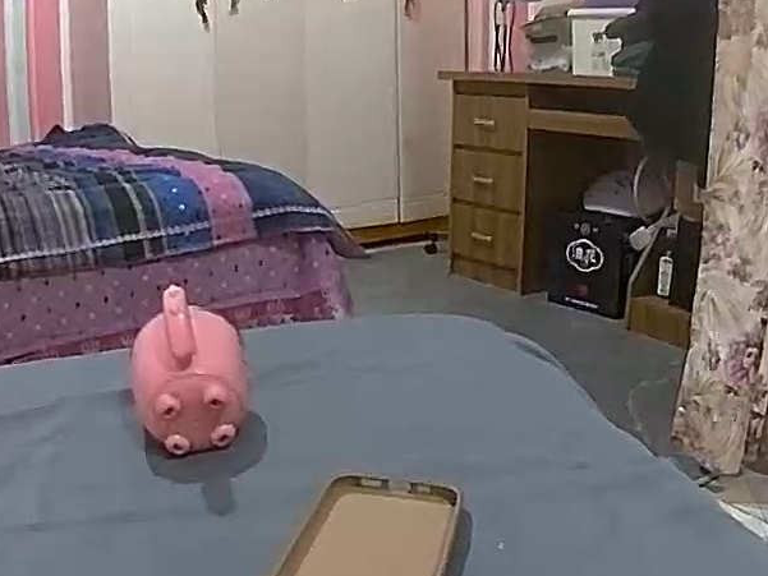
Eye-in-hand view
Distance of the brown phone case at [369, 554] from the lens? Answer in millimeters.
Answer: Roughly 377 mm
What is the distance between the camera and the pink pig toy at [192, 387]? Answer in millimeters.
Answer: Roughly 457 mm
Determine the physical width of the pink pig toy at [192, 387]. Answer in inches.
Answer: Roughly 2.9 in
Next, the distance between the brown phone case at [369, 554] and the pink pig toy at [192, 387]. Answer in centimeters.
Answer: Roughly 15.9 cm
